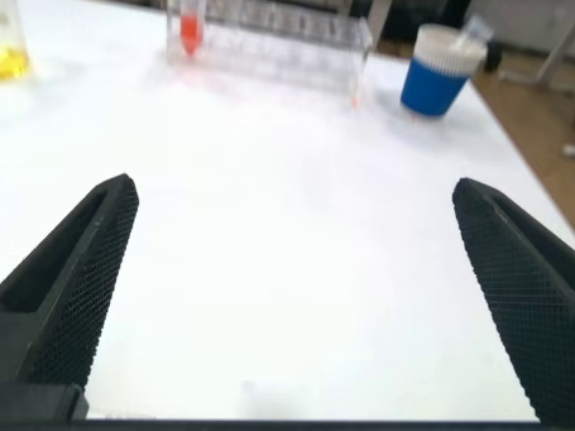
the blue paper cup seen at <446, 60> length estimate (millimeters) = 106
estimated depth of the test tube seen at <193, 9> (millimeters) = 464
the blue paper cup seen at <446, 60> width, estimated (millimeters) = 63
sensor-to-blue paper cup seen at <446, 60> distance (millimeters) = 446
